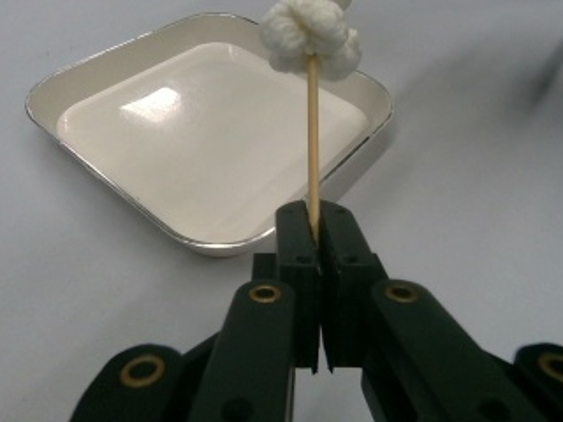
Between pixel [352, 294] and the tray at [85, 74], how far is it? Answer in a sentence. Measured point to point, the tray at [85, 74] and pixel [352, 294] are 0.200 m apart.
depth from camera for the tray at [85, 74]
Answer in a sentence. The camera is separated from the tray at [85, 74] by 0.205 m.
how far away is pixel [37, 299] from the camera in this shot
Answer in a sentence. The distance from the camera to pixel [37, 299] is 0.137 m.
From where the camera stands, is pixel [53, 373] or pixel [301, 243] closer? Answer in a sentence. Of pixel [53, 373] and pixel [301, 243], the lower depth value goes to pixel [301, 243].
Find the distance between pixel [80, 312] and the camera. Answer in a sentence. The distance from the camera to pixel [80, 312] is 0.136 m.
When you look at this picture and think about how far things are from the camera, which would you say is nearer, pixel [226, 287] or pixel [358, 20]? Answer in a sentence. Comparing how far pixel [226, 287] and pixel [358, 20] are from the camera, the nearer is pixel [226, 287].
